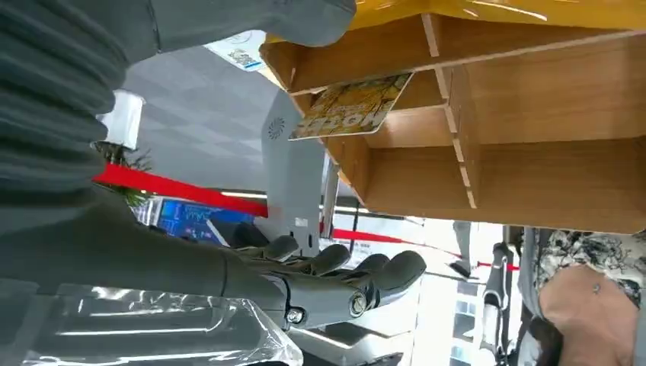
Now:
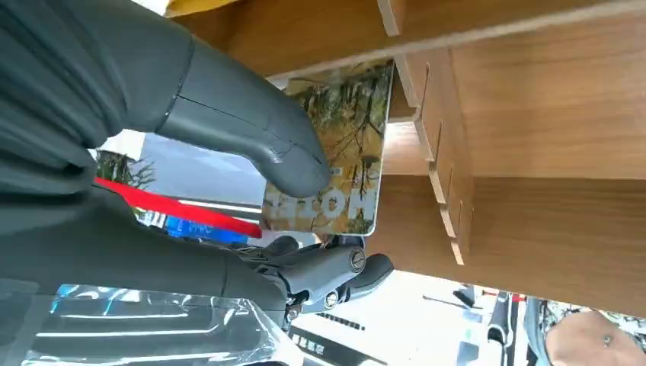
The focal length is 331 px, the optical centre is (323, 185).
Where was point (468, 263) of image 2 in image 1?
[479, 207]
